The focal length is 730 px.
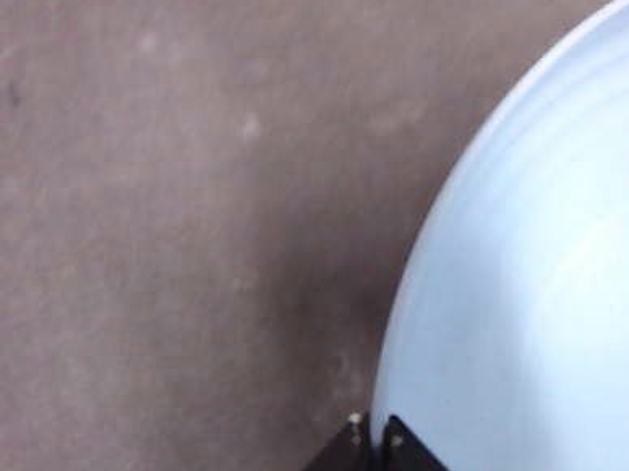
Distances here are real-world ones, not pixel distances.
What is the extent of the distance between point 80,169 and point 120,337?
10.1cm

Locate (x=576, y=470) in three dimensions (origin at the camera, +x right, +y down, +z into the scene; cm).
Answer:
(6.0, 5.4, 16.1)

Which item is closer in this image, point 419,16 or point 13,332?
point 13,332

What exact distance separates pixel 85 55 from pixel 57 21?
0.108ft

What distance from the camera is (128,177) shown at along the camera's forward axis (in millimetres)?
400

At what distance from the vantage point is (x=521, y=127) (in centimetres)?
14.8

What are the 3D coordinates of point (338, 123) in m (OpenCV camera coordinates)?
(0.013, -0.060, 0.402)

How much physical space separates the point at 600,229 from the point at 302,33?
305 mm

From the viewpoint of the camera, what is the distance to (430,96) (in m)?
0.404

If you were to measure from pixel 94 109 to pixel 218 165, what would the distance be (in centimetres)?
8.1

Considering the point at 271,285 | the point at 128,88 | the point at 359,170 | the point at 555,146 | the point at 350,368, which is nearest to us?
the point at 555,146

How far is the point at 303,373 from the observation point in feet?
1.110

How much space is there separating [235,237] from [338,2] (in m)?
0.161

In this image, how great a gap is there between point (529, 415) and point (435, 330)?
0.033m

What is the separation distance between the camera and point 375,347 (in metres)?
0.340

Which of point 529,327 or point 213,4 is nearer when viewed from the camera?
point 529,327

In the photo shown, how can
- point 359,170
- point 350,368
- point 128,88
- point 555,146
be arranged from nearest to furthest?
point 555,146 < point 350,368 < point 359,170 < point 128,88

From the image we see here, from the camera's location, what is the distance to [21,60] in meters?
0.445

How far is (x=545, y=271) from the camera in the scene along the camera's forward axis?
15.7 cm

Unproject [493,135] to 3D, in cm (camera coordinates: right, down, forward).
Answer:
(3.5, -2.0, 14.4)

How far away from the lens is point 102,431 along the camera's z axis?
1.103 ft

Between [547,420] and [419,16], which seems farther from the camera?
[419,16]

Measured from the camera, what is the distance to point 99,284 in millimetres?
372
